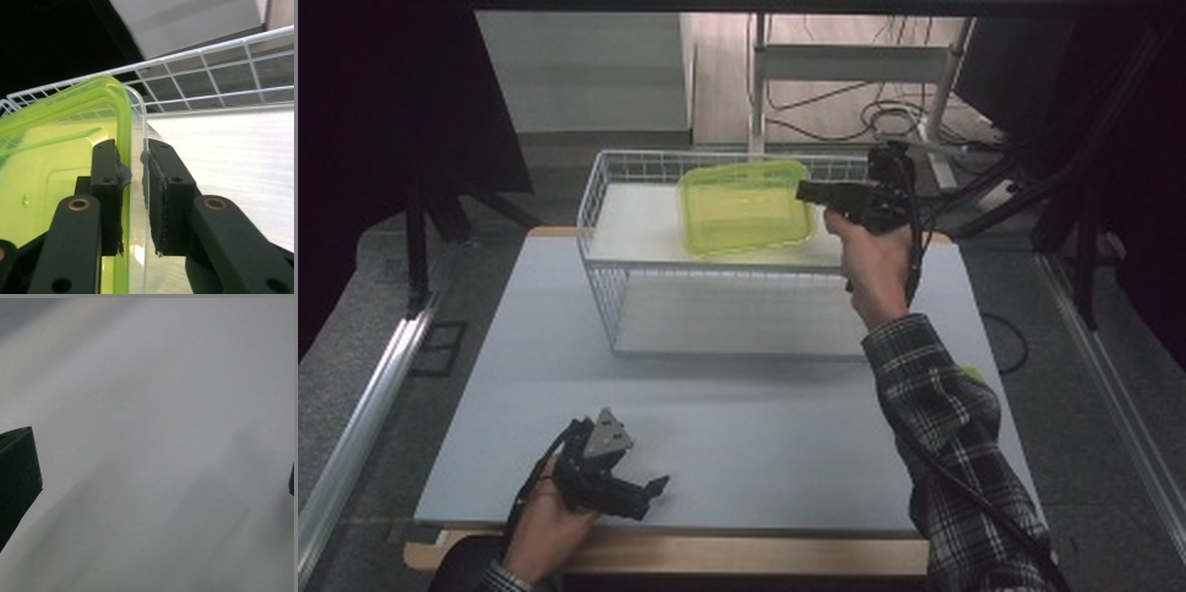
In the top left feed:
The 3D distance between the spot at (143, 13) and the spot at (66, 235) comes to 1.9 meters.
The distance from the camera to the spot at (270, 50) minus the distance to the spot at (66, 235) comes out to 1.5 meters.
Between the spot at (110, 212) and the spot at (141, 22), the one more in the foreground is the spot at (110, 212).
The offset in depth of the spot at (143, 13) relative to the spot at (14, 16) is 0.6 meters.
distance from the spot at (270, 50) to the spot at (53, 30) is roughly 1.2 meters
